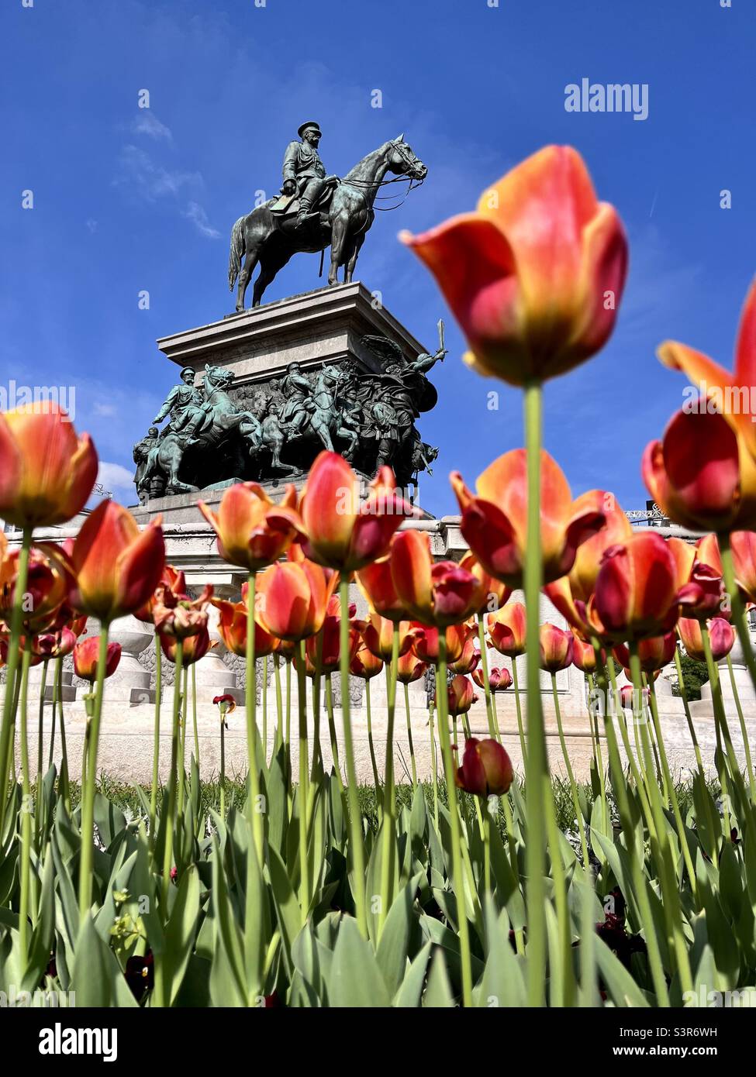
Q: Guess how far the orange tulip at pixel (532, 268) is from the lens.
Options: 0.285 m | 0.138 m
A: 0.285 m
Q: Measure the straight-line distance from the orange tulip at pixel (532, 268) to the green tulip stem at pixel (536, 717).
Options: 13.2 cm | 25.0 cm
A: 13.2 cm
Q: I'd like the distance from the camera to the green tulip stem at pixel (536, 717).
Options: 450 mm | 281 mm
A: 281 mm
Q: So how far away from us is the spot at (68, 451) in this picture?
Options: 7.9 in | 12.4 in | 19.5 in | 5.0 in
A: 12.4 in
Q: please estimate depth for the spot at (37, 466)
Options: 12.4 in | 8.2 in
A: 12.4 in
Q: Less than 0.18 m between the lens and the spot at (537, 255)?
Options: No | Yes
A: No
